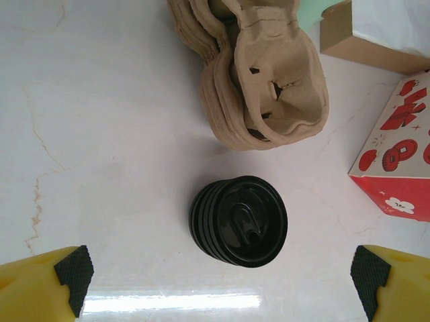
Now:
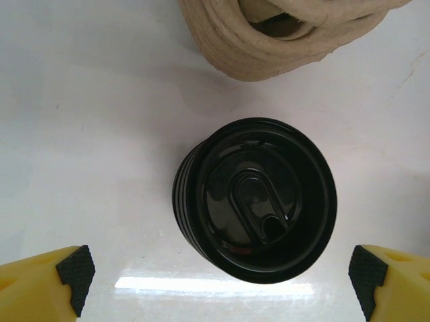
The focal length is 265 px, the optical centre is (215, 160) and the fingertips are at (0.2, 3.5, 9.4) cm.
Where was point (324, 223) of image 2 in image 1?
[280, 235]
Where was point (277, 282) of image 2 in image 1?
[256, 267]
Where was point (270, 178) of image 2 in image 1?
[251, 209]
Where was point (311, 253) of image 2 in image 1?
[273, 252]
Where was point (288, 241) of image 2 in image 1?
[261, 246]
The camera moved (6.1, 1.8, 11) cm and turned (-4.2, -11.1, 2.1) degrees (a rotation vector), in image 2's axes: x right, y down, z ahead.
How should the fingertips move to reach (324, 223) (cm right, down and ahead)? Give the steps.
Match in image 1: (280, 235)
Lens distortion: small, but the shift is too small to rely on once the turn is undone
Estimated depth ≈ 15.2 cm
Right of the camera = (x - centre x) * depth / focal length = (324 - 215) * 15.2 / 265 = 6.3 cm
Down from the camera = (y - centre y) * depth / focal length = (223 - 160) * 15.2 / 265 = 3.6 cm
From the fingertips = (right, down, depth) - fingertips = (6.3, 3.6, 15.2) - (0.2, 3.5, 9.4) = (6.1, 0.1, 5.8) cm
Between the fingers? no
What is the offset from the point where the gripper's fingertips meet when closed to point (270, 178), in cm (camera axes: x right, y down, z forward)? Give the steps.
Match in image 1: (251, 209)
Lens distortion: small
With the camera's turn undone = (251, 209) rotated by (4.2, 11.1, -2.1) degrees = (306, 189)
Disparity in x = 306 - 270 = 36 px
Pixels from centre = 306 - 215 = 91 px
Depth = (focal length * move right - pixels from centre * move ahead) / disparity = (265 * 6.1 - 91 * 11) / 36 = (1616.5 - 1001) / 36 = 615.5 / 36 = 17.1 cm
Right of the camera = (x - centre x) * depth / focal length = (270 - 215) * 17.1 / 265 = 3.5 cm
Down from the camera = (y - centre y) * depth / focal length = (178 - 160) * 17.1 / 265 = 1.2 cm
From the fingertips = (right, down, depth) - fingertips = (3.5, 1.2, 17.1) - (0.2, 3.5, 9.4) = (3.3, -2.3, 7.7) cm
Between the fingers? no
